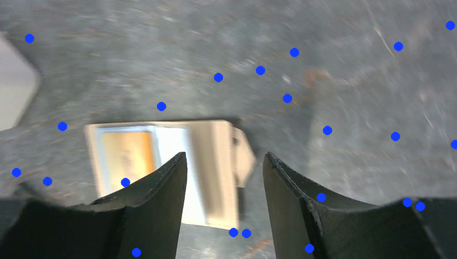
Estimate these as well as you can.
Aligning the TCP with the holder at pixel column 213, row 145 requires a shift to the left.
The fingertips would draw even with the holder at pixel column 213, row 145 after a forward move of 0.04 meters.
